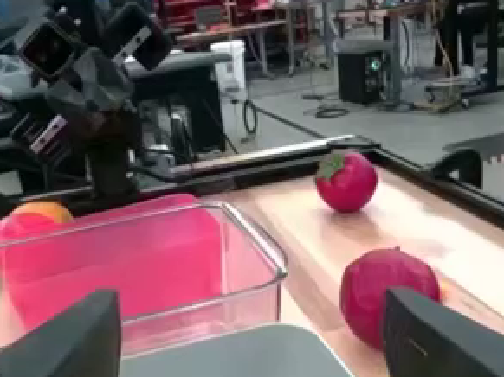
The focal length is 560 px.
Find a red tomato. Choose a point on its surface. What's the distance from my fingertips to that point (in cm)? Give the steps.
Where the fingertips would meet: at (252, 319), depth ≈ 10.9 cm
Red tomato: at (348, 173), depth ≈ 61.0 cm
Forward = object depth - fingertip depth = 61.0 - 10.9 = 50.1 cm
Right of the fingertips ≈ 15.4 cm
Down from the fingertips ≈ -7.3 cm
Total distance = √(forward² + right² + down²) = √(50.1² + 15.4² + (-7.3)²) = 52.9 cm
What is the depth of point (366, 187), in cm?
61.1
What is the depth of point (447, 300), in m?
0.44
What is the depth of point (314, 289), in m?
0.48
